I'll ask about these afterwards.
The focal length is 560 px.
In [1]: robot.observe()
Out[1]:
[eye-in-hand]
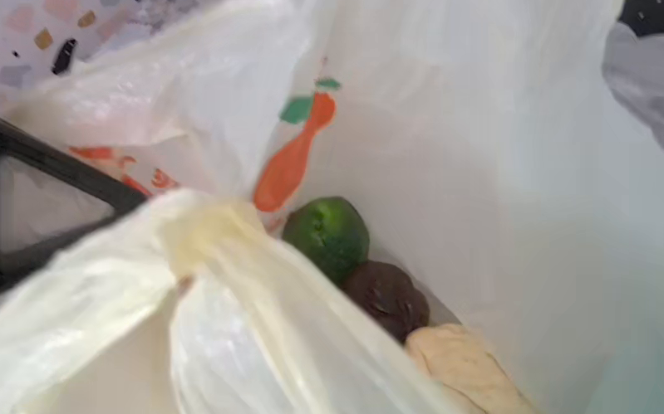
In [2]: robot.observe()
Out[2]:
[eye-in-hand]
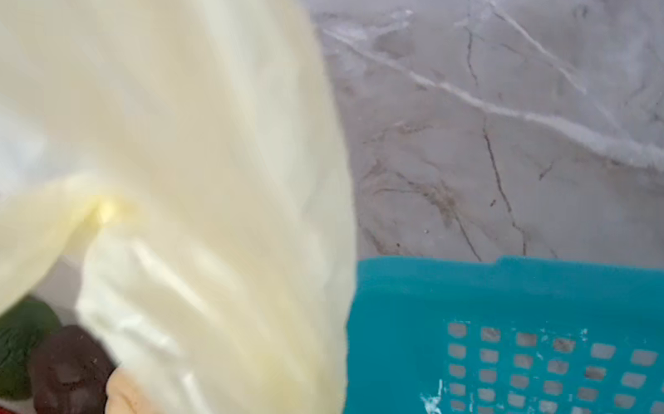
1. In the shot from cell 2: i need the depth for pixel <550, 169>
Around 0.313 m
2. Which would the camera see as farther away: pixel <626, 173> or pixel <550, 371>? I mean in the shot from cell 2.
Pixel <626, 173>
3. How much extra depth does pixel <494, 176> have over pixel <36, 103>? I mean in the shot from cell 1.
Around 0.031 m
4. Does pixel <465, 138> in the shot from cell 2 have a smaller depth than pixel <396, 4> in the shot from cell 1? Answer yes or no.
No
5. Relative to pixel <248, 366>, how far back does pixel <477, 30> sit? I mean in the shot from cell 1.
Around 0.090 m
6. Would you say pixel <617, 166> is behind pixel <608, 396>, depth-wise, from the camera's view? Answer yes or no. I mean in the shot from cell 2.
Yes
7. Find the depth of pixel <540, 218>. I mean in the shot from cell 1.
Around 0.231 m
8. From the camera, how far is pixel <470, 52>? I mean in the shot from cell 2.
Around 0.362 m
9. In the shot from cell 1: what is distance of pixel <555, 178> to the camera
Around 0.218 m
